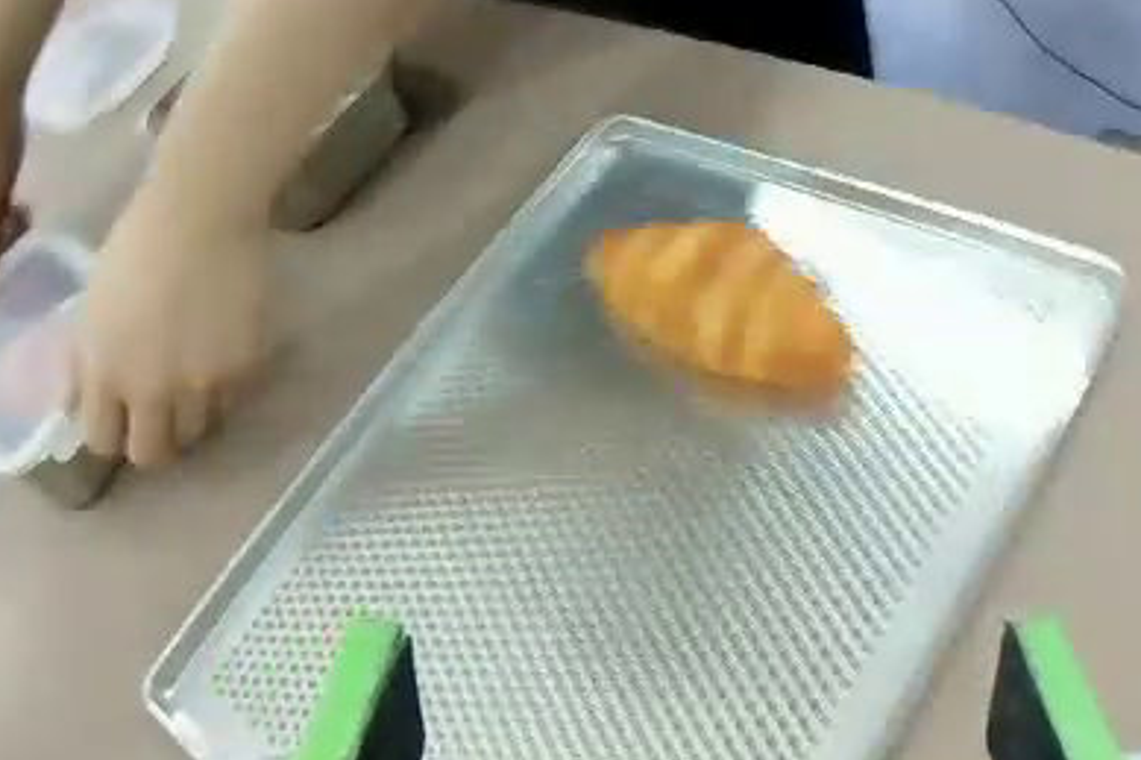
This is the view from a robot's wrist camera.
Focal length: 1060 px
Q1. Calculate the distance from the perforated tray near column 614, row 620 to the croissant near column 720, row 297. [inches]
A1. 6 in or so.

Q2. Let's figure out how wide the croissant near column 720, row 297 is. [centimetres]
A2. roughly 7 cm

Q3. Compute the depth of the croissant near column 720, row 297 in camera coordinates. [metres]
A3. The depth is 0.46 m.

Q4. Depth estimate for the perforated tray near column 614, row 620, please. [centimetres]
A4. I'd estimate 43 cm.

